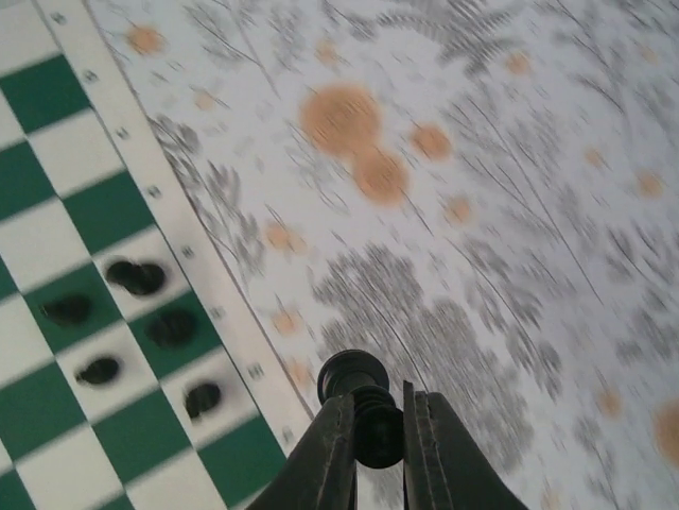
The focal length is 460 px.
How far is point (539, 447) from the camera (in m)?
0.259
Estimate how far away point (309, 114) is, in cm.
26.6
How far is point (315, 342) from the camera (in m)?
0.248
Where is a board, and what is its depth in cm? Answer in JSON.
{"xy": [55, 197], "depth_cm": 23.8}
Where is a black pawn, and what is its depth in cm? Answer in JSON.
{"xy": [205, 395], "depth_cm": 23.2}
